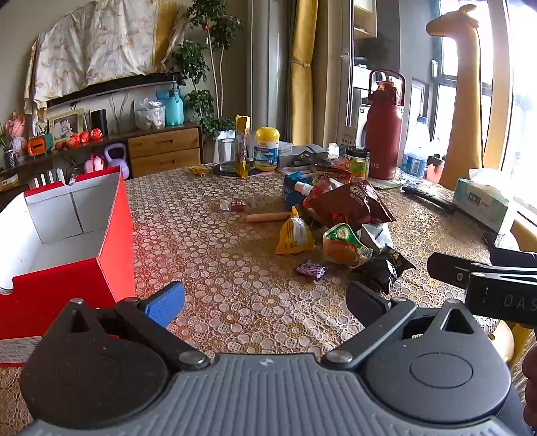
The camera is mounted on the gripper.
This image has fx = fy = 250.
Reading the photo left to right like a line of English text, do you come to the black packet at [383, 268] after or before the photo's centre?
after
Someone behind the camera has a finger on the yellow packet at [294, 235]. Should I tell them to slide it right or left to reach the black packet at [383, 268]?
right
